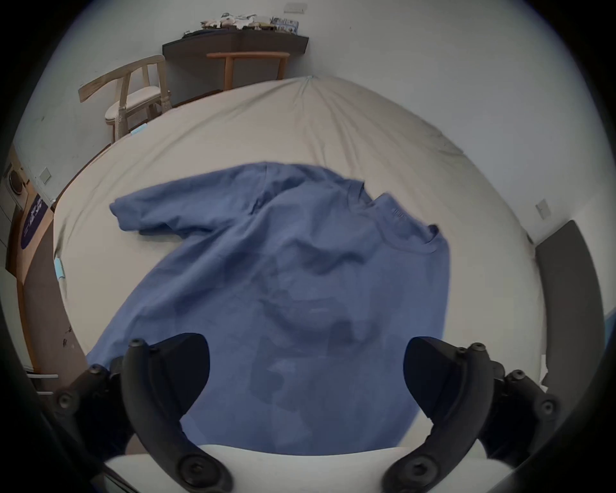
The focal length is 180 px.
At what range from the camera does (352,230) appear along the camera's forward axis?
0.221m

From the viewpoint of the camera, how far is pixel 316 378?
13.7 cm

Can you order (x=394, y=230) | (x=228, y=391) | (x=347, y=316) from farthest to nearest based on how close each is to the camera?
(x=394, y=230)
(x=347, y=316)
(x=228, y=391)

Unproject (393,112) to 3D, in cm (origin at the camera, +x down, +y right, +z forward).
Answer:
(-63.6, 40.0, 64.5)

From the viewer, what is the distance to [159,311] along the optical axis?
0.420 feet

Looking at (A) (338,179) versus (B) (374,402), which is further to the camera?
(A) (338,179)

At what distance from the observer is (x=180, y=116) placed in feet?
0.942

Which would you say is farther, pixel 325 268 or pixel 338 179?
pixel 338 179

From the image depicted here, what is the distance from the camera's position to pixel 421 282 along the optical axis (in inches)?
8.57

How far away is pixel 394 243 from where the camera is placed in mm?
236

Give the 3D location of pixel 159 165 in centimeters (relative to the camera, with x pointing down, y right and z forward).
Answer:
(-13.1, -23.9, 21.0)

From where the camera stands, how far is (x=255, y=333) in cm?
14.9

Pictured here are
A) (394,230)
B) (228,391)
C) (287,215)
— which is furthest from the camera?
(394,230)

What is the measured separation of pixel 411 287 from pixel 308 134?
1.092 feet

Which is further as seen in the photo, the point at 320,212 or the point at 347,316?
the point at 320,212

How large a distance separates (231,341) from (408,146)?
62.4 cm

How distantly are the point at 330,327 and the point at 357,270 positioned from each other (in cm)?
7.3

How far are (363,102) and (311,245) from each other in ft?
2.483

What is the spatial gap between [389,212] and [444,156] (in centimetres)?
61.8

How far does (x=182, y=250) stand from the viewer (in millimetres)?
160

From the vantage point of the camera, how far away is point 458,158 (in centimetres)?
63.5

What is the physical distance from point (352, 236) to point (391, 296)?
0.283ft

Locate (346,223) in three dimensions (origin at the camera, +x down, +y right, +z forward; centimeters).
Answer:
(-3.0, 4.8, 22.6)
